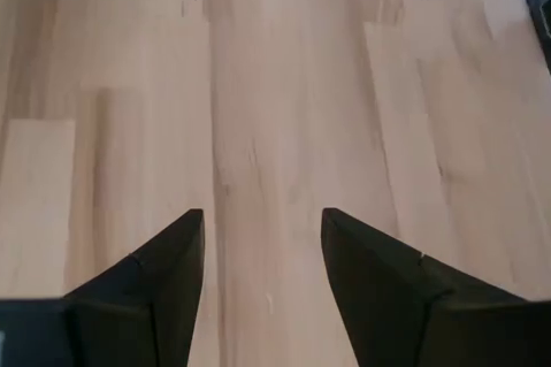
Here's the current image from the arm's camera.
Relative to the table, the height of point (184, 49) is 0 inches.
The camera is 10 inches above the table.
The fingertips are 6 inches off the table.
